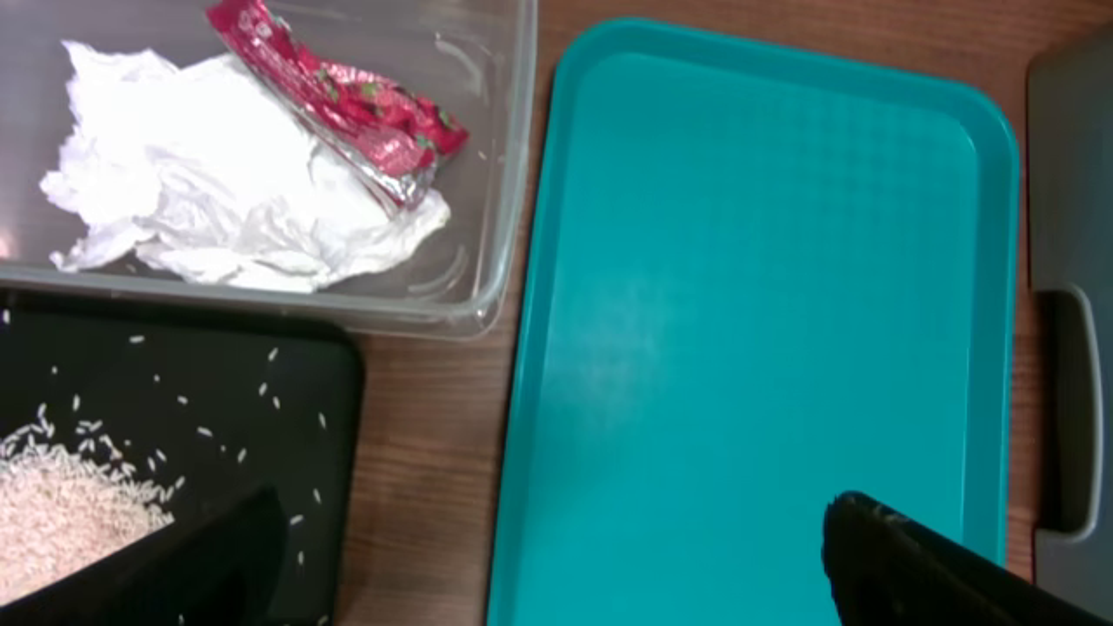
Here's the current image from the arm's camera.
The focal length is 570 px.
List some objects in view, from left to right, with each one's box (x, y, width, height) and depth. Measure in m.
clear plastic container: [0, 0, 536, 337]; 0.330 m
white rice pile: [0, 443, 172, 162]; 0.277 m
black tray: [0, 292, 363, 332]; 0.295 m
white crumpled tissue: [40, 42, 410, 250]; 0.279 m
red candy wrapper: [207, 0, 261, 210]; 0.285 m
teal plastic tray: [489, 21, 530, 605]; 0.345 m
gray plastic box: [1028, 24, 85, 595]; 0.361 m

